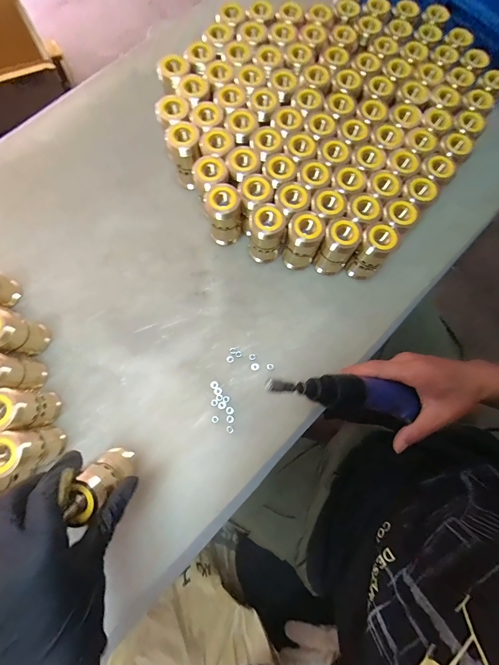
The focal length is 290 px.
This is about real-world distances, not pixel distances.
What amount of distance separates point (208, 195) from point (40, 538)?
0.350 m

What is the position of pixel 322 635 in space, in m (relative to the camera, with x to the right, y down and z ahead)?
(0.131, 0.540, 0.516)

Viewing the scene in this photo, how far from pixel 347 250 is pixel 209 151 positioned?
210 millimetres

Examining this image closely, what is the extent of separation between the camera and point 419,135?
369mm

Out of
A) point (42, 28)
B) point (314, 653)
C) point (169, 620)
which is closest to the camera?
point (169, 620)

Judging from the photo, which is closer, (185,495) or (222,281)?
(185,495)

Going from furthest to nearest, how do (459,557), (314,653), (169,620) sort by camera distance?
(314,653) > (169,620) > (459,557)

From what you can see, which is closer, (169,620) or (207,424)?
(207,424)

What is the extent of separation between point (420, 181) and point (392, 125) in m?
0.086

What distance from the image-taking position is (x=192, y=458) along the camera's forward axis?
33.3cm

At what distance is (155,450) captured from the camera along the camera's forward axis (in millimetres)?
337

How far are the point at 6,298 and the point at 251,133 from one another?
37.8 centimetres

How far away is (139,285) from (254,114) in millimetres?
266

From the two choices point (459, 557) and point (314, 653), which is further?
point (314, 653)

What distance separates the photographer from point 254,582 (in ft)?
1.840

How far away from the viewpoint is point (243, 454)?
33.2 cm

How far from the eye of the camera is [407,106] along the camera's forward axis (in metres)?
0.375

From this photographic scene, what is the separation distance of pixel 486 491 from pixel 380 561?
0.154 m

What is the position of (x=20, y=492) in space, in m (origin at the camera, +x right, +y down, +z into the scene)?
(-0.173, 0.121, 0.219)

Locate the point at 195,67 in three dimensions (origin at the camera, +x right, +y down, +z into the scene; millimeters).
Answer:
(-72, -354, 387)

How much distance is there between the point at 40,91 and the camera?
103.8cm

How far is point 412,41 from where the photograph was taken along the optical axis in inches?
15.70

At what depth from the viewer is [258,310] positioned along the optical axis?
0.374 metres
